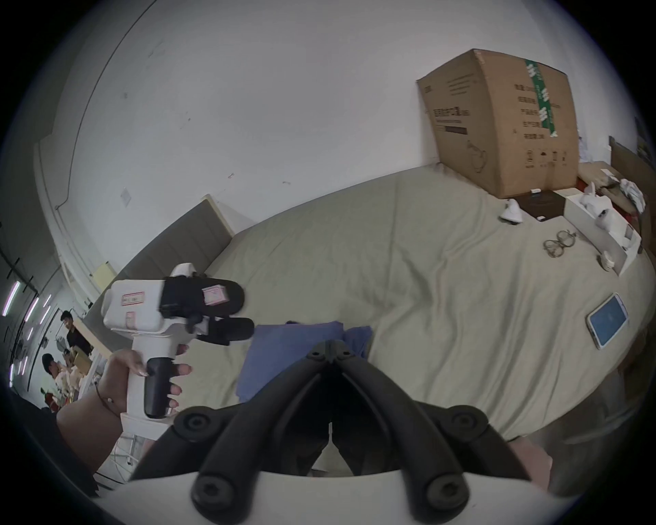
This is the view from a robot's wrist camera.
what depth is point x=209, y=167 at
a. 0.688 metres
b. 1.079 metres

b

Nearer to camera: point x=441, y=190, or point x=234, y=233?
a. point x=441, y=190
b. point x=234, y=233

a

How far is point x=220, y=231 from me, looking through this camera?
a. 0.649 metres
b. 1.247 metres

b

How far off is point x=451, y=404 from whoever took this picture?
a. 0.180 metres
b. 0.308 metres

a

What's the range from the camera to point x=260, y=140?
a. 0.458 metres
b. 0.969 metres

b

